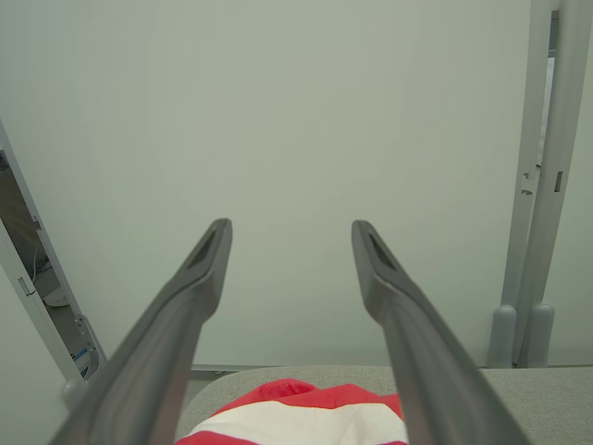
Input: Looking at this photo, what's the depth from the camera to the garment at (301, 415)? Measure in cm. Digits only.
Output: 24.2
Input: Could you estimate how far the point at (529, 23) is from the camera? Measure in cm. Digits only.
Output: 41.7
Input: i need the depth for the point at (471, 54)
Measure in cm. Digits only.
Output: 43.9
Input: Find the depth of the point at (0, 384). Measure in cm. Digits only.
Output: 40.7
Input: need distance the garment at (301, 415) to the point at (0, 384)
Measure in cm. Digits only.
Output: 48.0
